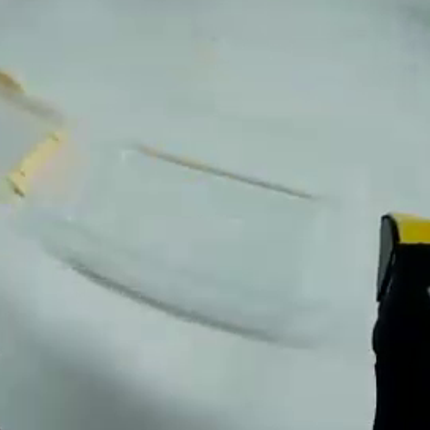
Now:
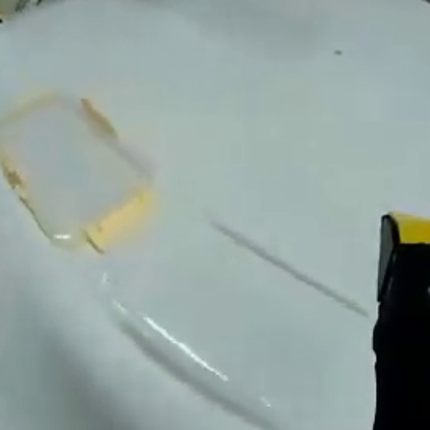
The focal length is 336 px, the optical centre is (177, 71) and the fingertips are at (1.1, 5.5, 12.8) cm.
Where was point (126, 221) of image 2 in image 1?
[43, 160]
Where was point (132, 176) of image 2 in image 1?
[43, 125]
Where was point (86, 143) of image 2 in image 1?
out of view
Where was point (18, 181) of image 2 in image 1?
out of view
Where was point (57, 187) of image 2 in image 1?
out of view
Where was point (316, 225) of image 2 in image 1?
[238, 135]
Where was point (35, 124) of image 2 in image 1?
out of view
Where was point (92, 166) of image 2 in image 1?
[5, 126]
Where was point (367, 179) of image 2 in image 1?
[280, 91]
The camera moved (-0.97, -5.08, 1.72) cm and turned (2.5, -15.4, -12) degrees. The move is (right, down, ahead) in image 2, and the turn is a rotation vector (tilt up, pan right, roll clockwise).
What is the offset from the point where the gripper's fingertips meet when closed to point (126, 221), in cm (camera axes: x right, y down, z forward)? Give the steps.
Match in image 1: (43, 160)
Lens distortion: too large to triangulate
Depth by eye ≈ 24.2 cm
Right of the camera ≈ -4.0 cm
Down from the camera ≈ 11.7 cm
From the fingertips = (right, down, depth) − fingertips = (-4.0, 11.7, 24.2) − (1.1, 5.5, 12.8) = (-5.1, 6.2, 11.4) cm
Between the fingers? no
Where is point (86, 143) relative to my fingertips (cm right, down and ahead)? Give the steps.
Match in image 1: out of view, so can't triangulate
Depth by eye ≈ 31.3 cm
Right of the camera ≈ -8.9 cm
Down from the camera ≈ 6.9 cm
From the fingertips = (right, down, depth) − fingertips = (-8.9, 6.9, 31.3) − (1.1, 5.5, 12.8) = (-10.0, 1.4, 18.5) cm
Between the fingers? no
